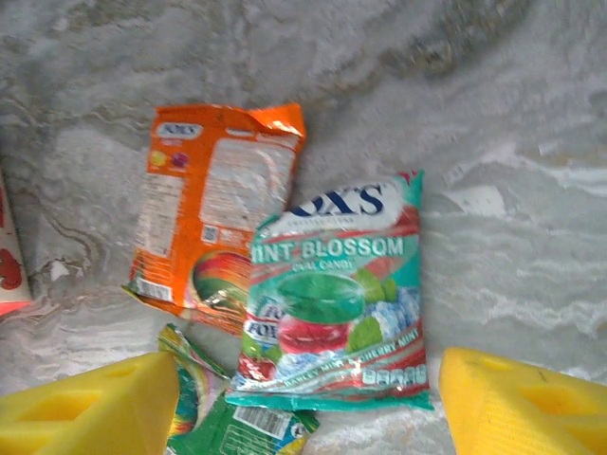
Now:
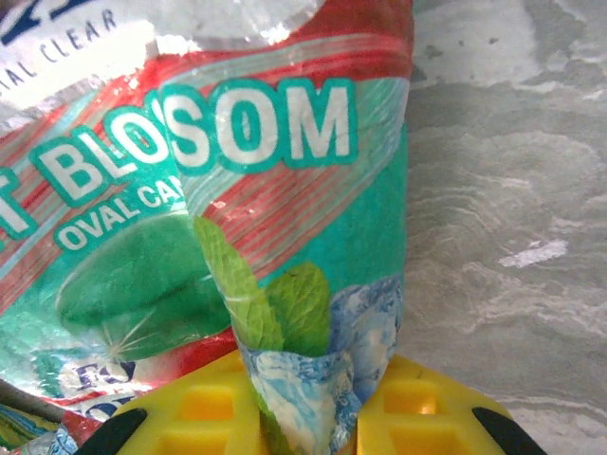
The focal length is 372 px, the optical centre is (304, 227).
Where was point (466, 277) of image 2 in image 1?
[482, 294]
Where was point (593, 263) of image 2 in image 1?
[535, 290]
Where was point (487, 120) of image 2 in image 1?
[487, 229]
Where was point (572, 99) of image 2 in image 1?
[519, 223]
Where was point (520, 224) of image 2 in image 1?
[503, 271]
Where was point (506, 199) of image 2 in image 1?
[497, 260]
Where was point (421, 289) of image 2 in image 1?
[461, 300]
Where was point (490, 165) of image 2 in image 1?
[490, 246]
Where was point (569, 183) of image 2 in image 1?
[521, 255]
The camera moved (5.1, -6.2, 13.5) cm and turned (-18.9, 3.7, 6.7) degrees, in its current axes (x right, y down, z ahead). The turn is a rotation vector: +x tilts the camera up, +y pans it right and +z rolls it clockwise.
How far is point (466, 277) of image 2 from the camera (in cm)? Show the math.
In image 1: (482, 294)
Lens distortion: small
Corrected for the turn = (482, 294) rotated by (18.9, -3.7, -6.7) degrees = (453, 151)
Disparity in y = 151 − 277 = -126 px
Pixels from centre = 151 − 227 = -76 px
Depth = (focal length × move down − pixels from centre × move ahead) ÷ disparity = (372 × (-6.2) − (-76) × 13.5) ÷ (-126) = (-2306.4 − (-1026)) ÷ (-126) = -1280.4 ÷ (-126) = 10.2 cm
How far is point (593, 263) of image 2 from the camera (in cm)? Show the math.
In image 1: (535, 290)
Lens distortion: small
Corrected for the turn = (535, 290) rotated by (18.9, -3.7, -6.7) degrees = (504, 141)
Disparity in y = 141 − 263 = -122 px
Pixels from centre = 141 − 227 = -86 px
Depth = (focal length × move down − pixels from centre × move ahead) ÷ disparity = (372 × (-6.2) − (-86) × 13.5) ÷ (-122) = (-2306.4 − (-1161)) ÷ (-122) = -1145.4 ÷ (-122) = 9.4 cm
